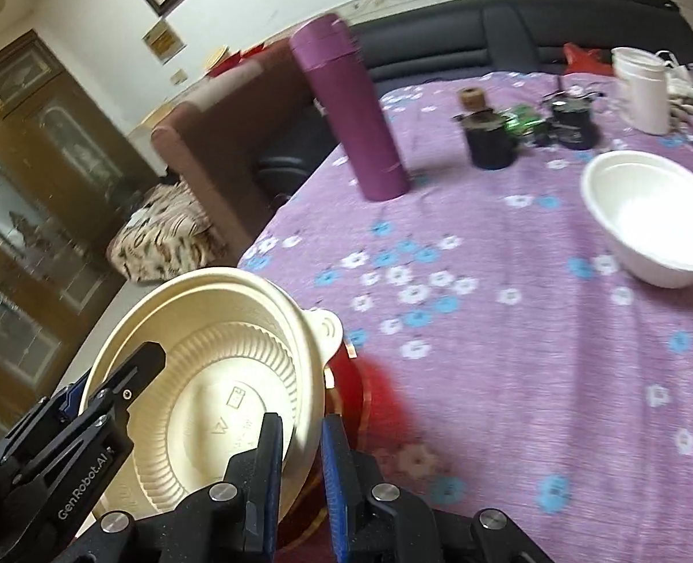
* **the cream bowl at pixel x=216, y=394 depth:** 175 millimeters
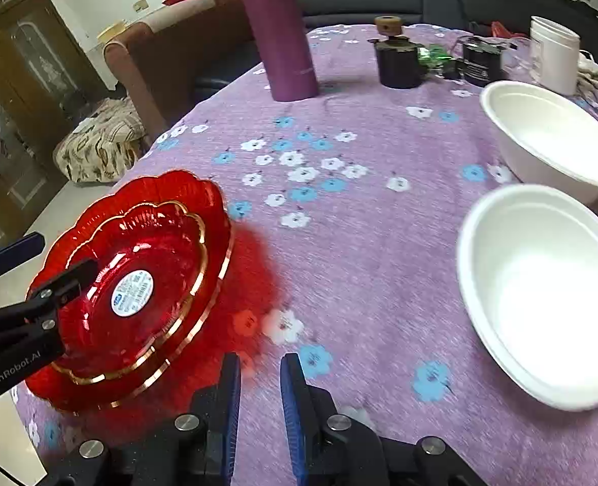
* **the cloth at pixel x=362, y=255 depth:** 209 millimeters
